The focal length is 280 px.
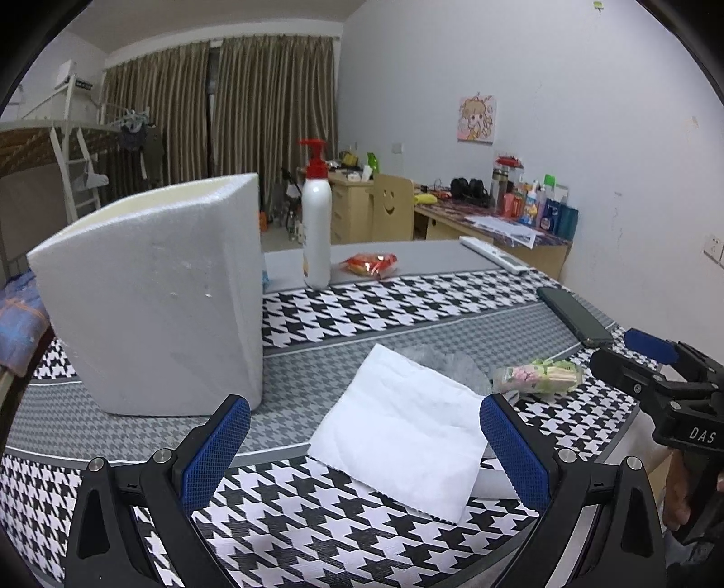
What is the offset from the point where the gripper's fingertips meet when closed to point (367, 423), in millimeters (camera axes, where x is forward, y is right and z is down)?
(55, 3, 41)

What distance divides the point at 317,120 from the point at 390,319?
3.806m

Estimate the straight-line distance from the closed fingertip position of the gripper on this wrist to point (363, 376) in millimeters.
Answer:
84

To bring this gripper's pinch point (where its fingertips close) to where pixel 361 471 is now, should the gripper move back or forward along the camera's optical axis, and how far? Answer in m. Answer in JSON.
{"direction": "forward", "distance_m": 0.026}

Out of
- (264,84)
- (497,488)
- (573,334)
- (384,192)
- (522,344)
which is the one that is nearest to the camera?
(497,488)

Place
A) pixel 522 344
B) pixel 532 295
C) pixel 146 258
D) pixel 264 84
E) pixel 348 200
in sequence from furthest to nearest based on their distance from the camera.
pixel 264 84
pixel 348 200
pixel 532 295
pixel 522 344
pixel 146 258

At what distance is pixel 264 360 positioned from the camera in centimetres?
25.6

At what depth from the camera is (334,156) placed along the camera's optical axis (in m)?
3.336

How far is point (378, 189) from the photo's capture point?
1.262m

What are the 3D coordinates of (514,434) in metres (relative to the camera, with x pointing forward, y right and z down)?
(0.078, 0.051, 0.041)

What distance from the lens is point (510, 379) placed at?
0.690 feet

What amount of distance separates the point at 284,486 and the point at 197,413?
0.306 feet

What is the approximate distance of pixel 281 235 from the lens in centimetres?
296.2

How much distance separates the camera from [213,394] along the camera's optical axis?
0.179 metres

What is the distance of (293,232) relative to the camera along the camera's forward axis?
287.5 cm

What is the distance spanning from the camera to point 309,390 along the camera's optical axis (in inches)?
9.04

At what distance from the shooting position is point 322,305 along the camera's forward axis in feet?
1.142

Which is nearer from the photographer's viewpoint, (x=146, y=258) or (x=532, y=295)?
(x=146, y=258)

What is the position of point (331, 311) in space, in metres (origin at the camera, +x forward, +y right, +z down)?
(0.336, -0.040, -0.004)

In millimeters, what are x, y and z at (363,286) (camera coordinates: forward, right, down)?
(395, -2, -40)

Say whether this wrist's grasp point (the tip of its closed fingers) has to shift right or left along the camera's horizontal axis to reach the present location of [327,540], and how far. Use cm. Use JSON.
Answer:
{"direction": "left", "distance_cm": 2.1}

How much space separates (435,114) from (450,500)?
208.4cm

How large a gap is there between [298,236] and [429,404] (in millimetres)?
2789

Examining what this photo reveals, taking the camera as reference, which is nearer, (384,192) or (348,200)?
(384,192)

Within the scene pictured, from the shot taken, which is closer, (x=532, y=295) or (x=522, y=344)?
(x=522, y=344)

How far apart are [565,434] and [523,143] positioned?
4.622ft

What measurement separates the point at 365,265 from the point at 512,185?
1109 mm
